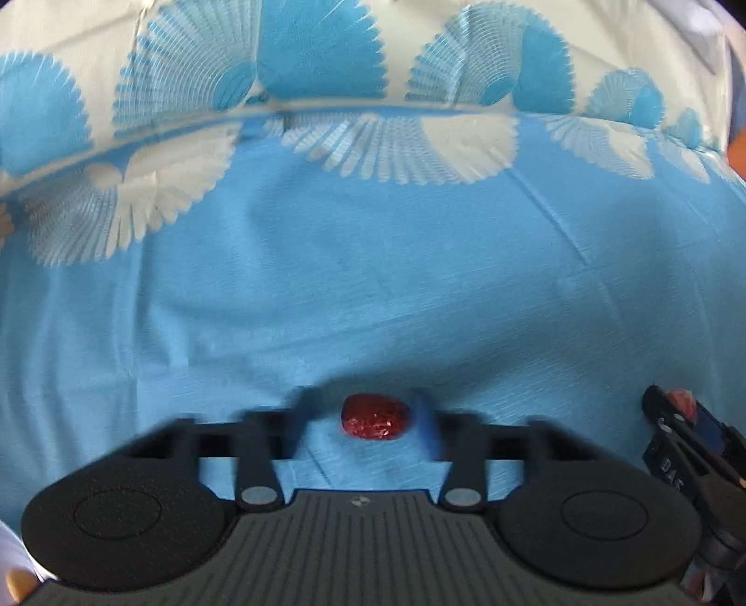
Guess the length of the dark red wrinkled fruit at pixel (369,415).
(A) 4.7 cm
(B) 7.6 cm
(C) 3.0 cm
(D) 12.1 cm
C

Could a parallel gripper set to 4.3 cm close around the dark red wrinkled fruit at pixel (369,415)?
(A) Yes
(B) No
A

Depth estimate for the dark red wrinkled fruit at pixel (369,415), please.
(A) 7.6 cm
(B) 14.7 cm
B

